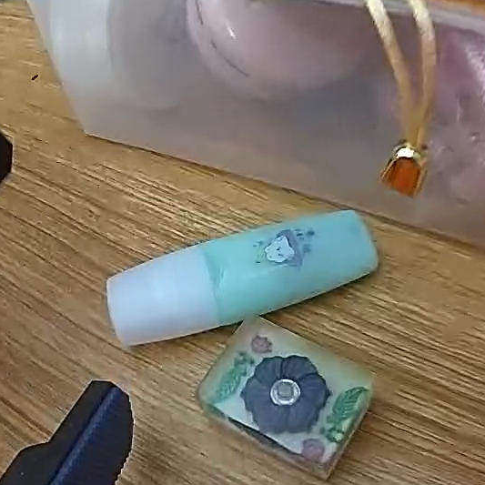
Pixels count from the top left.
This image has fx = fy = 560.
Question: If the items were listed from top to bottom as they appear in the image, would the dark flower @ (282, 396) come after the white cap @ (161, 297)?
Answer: yes

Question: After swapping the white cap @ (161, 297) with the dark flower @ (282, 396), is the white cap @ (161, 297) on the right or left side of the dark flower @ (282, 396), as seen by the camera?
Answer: right

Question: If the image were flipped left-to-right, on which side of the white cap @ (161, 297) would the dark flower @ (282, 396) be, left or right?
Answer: left

